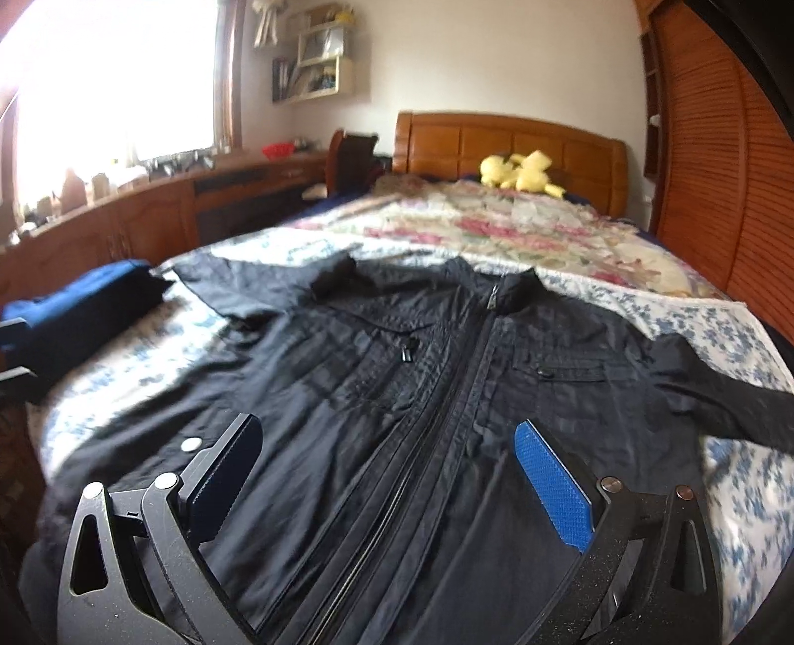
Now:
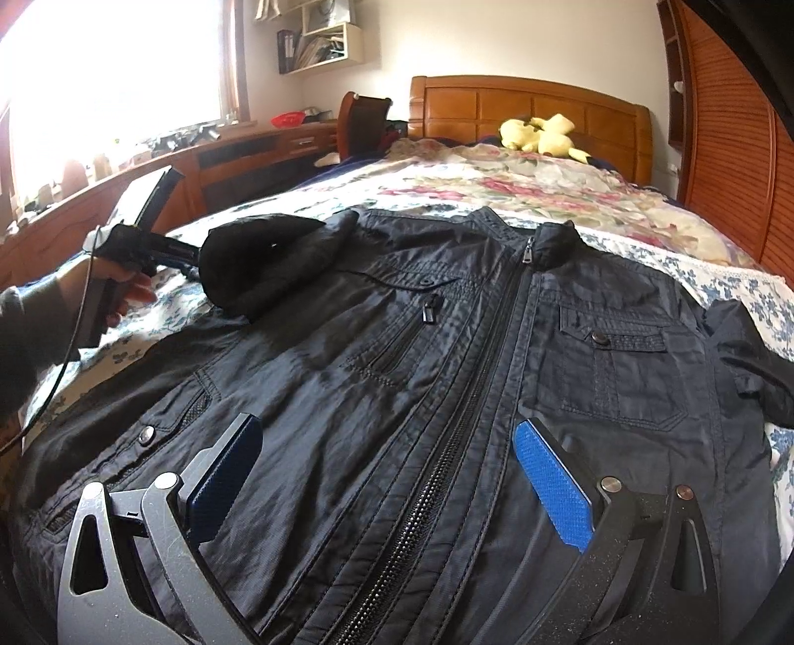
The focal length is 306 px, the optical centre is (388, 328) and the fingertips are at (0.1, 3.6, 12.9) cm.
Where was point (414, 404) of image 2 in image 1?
[397, 422]
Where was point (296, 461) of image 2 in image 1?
[317, 460]
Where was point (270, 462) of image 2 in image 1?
[295, 464]
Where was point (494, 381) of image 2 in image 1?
[456, 406]
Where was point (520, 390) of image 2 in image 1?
[475, 413]
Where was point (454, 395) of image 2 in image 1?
[426, 416]
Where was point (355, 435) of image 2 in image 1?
[357, 441]
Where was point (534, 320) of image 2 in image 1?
[492, 358]
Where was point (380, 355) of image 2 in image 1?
[370, 387]
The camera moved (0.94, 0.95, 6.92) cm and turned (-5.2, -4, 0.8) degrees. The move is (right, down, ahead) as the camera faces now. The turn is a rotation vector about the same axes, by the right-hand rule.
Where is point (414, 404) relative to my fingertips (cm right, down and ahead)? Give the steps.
Same point in image 1: (397, 422)
Lens distortion: too large to triangulate
Depth by eye ≈ 16.7 cm
Right of the camera ≈ 1.4 cm
Down from the camera ≈ 4.3 cm
Offset = (right, down, depth) − fingertips = (1.4, 4.3, 16.7) − (0.1, 3.6, 12.9) = (1.3, 0.7, 3.8) cm
Would the fingertips close on that exact spot? no
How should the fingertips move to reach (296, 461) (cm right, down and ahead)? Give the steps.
Same point in image 1: (317, 460)
Lens distortion: large, but it has little effect on this depth
Without the rotation = (317, 460) rotated by (5.2, 4, -0.8) degrees = (343, 428)
Shift in x = 343 − 296 = 47 px
Pixels from centre = 343 − 388 = -45 px
Depth = (focal length × move right − pixels from centre × move ahead) / shift = (306 × 0.94 − (-45) × 6.92) / 47 = (287.64 − (-311.4)) / 47 = 599.04 / 47 = 12.7 cm
Right of the camera ≈ -4.3 cm
Down from the camera ≈ 6.2 cm
Offset = (right, down, depth) − fingertips = (-4.3, 6.2, 12.7) − (0.1, 3.6, 12.9) = (-4.4, 2.6, -0.2) cm
Would the fingertips close on that exact spot? no
